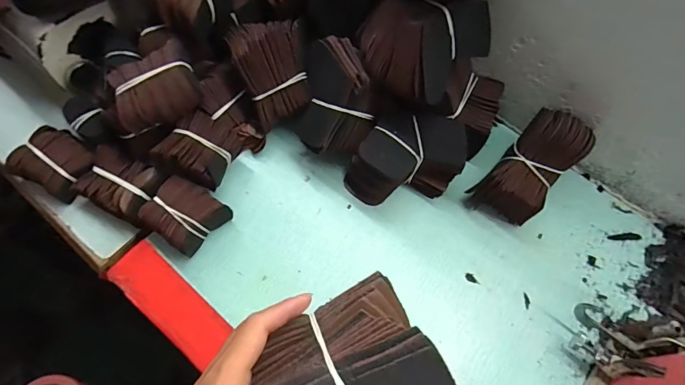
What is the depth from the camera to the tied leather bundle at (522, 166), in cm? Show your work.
Edge pixels: (579, 117), (493, 211)
True size across the line of sight: about 16.5 cm
Size in pixels = sqrt((579 - 493)^2 + (211 - 117)^2) = 127 px
Focal length: about 410 px
Distance from the camera = focal length * true size / size in pixels = 410 * 16.5 / 127 = 53.3 cm
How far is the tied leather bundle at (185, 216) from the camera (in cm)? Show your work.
Edge pixels: (164, 180), (220, 227)
True size across the line of sight: about 9.4 cm
Size in pixels = sqrt((220 - 164)^2 + (227 - 180)^2) = 73 px
Distance from the camera = focal length * true size / size in pixels = 410 * 9.4 / 73 = 52.8 cm
